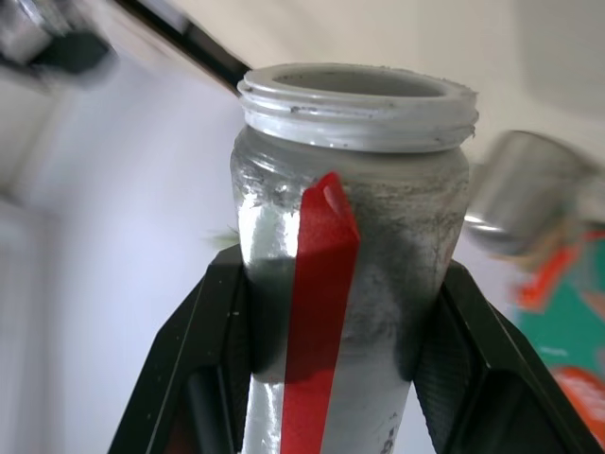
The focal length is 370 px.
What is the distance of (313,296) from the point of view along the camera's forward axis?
0.209ft

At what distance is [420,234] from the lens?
0.201 feet

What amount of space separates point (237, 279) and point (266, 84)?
37 mm

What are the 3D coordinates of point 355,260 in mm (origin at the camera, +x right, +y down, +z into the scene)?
(8, 6, 60)

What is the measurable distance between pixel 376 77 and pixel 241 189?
3.8 cm

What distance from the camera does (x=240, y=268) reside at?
3.03 inches

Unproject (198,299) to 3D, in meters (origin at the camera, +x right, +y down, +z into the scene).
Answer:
(-0.020, 0.014, 0.070)

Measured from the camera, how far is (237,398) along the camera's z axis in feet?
0.22

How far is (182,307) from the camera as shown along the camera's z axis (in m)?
0.07

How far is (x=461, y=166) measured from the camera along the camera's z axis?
0.215 ft

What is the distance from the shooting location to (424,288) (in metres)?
0.07

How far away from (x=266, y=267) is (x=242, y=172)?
18mm

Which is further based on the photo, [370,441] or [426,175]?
[370,441]

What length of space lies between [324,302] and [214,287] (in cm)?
2.3

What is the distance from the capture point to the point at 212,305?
68mm

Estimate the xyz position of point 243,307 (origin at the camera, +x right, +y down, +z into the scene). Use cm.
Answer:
(-1.2, 1.6, 7.1)

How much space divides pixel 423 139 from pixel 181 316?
5.1 cm

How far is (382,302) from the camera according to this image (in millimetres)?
64
